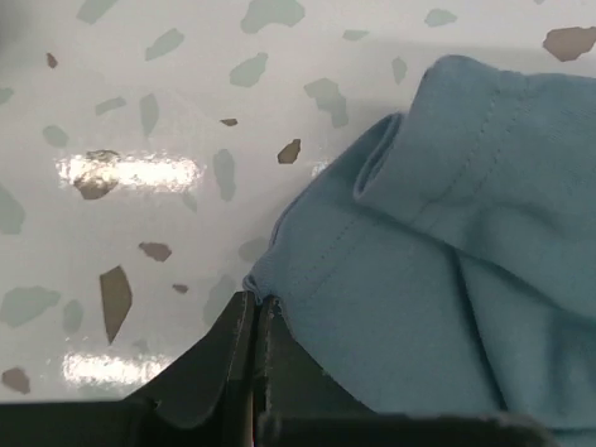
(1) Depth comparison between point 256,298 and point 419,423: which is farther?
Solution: point 256,298
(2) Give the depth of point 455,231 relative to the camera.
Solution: approximately 161 mm
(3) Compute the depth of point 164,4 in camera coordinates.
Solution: approximately 167 mm
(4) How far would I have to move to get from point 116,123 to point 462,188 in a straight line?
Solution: approximately 116 mm
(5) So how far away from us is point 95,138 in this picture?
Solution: approximately 168 mm
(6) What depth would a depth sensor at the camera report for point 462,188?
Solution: approximately 151 mm
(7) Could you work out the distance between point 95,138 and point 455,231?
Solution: approximately 125 mm
